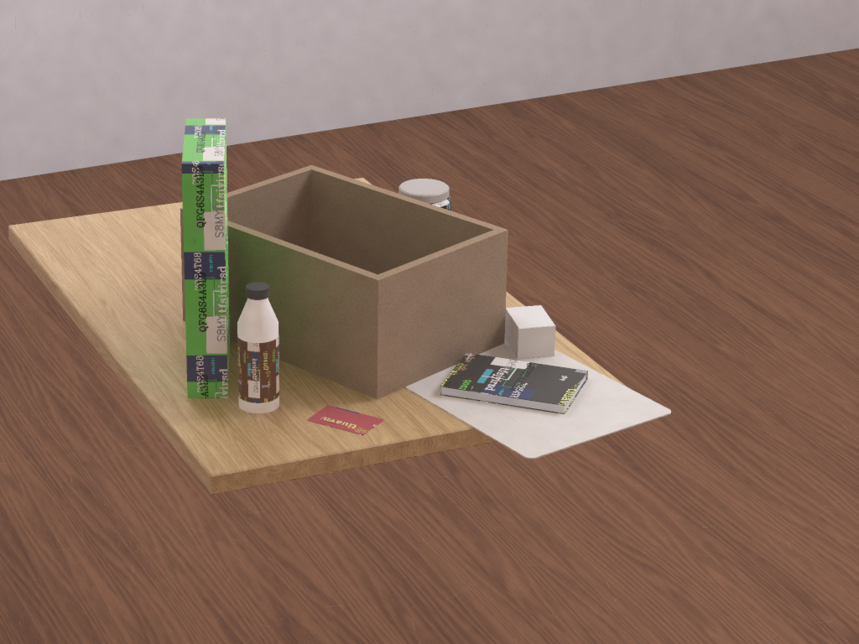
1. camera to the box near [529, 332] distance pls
3.20 m
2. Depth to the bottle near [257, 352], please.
3.01 m
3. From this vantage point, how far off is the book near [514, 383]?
3.10 m
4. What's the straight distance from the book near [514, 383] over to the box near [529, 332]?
0.12 m
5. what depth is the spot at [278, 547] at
4.22 m
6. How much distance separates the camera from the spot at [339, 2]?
6.31 m
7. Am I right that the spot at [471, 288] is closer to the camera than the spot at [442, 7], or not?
yes
